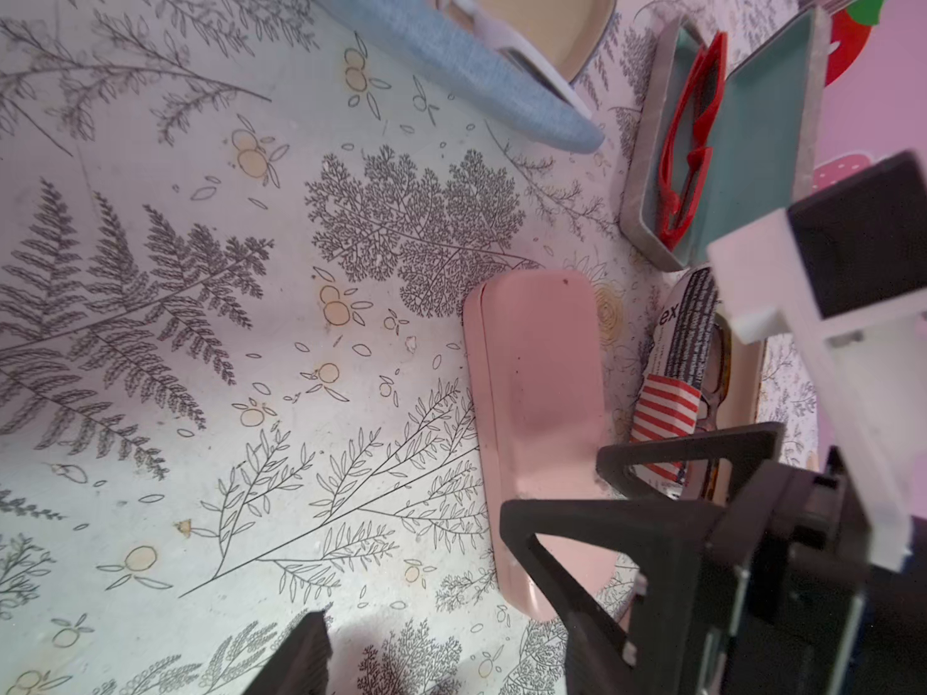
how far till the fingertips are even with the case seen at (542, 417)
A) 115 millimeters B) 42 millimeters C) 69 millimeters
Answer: A) 115 millimeters
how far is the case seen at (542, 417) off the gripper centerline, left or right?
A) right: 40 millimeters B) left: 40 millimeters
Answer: A) right: 40 millimeters
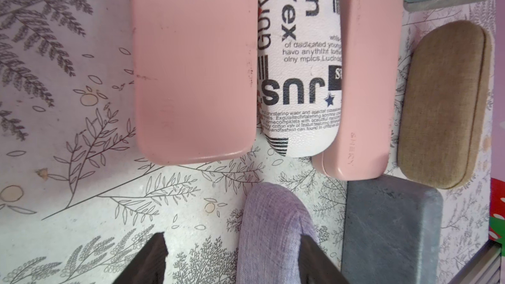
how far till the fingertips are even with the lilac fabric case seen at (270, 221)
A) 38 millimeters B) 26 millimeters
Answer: B) 26 millimeters
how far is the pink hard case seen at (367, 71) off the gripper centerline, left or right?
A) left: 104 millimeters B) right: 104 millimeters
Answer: B) right: 104 millimeters
